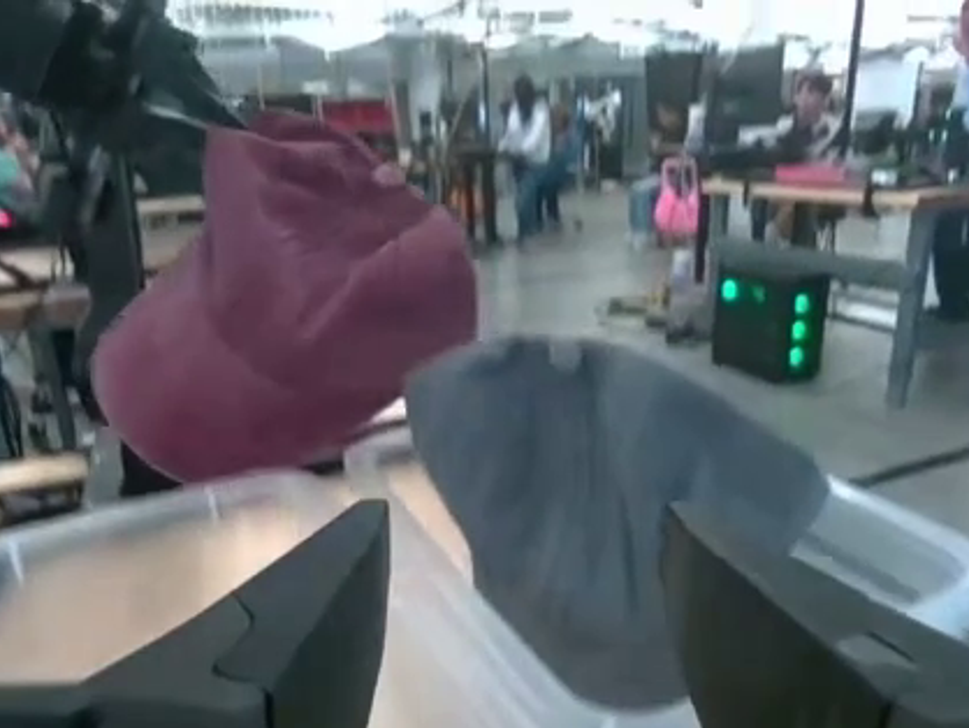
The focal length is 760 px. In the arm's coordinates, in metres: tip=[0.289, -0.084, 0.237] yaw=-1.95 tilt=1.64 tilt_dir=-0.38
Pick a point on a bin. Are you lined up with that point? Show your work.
Bin: at (22, 606)
Where the gripper would land if it went straight down: below the picture
Error right in the picture ≈ -0.217 m
Error up in the picture ≈ 0.200 m
Picture right, in the arm's axes = (cos(yaw), sin(yaw)) = (cos(-1.95), sin(-1.95)) = (-0.370, -0.929)
Picture up, in the arm's axes = (-sin(yaw), cos(yaw)) = (0.929, -0.370)
Move = error right × picture right + error up × picture up = -0.217 × (-0.370, -0.929) + 0.200 × (0.929, -0.370) = (0.266, 0.128) m
Goal = tip + move = (0.289, -0.084) + (0.266, 0.128) = (0.555, 0.044) m
Length of the move = √(0.266² + 0.128²) = 0.295 m
Lined up (within 0.02 m)? 0.295 ≥ 0.02, so no
